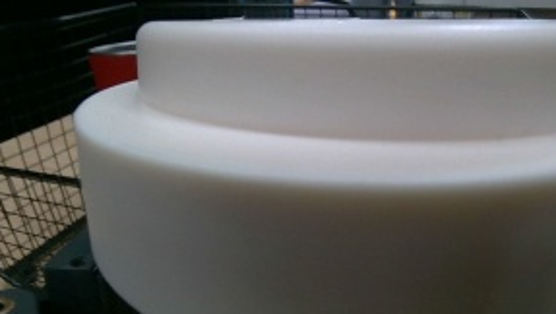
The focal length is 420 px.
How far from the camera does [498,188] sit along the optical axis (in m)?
0.039

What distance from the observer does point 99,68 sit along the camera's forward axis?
0.299 metres

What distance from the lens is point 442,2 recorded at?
140.1 cm

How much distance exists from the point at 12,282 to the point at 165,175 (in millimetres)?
314

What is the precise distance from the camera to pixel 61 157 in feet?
1.644

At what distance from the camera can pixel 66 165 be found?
481 millimetres

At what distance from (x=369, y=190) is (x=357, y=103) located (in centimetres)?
1.1

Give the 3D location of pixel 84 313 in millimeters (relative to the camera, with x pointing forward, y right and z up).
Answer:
(71, -32, -26)

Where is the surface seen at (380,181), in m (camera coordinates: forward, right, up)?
(0.040, 0.010, -0.002)

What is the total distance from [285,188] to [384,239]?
11 millimetres

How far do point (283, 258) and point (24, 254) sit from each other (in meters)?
0.343

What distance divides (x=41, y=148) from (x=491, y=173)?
0.573 meters

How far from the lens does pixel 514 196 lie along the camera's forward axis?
0.040 meters

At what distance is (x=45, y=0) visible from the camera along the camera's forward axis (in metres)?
1.289

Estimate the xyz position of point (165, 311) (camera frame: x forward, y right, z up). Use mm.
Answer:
(53, -14, -19)

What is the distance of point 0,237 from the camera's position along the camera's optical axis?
0.318 m

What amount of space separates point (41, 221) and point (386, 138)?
0.383 m

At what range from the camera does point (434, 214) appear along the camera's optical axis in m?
0.040
